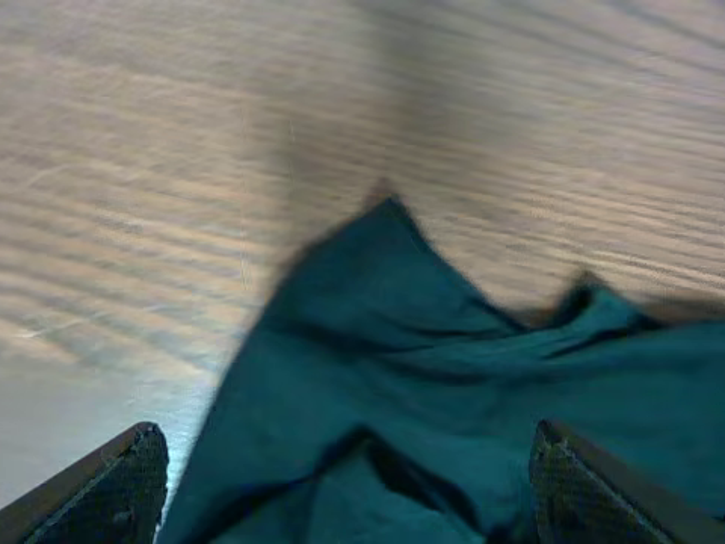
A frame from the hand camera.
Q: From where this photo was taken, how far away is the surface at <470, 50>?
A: 0.250 m
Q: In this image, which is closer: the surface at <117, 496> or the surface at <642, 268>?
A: the surface at <117, 496>
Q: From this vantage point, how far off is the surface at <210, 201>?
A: 0.230 m
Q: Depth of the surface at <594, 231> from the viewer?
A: 0.249 m
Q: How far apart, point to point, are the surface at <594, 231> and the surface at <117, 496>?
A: 0.239 m
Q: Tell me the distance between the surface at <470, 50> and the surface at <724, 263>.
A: 0.168 m
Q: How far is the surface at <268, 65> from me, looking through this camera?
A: 0.239 m
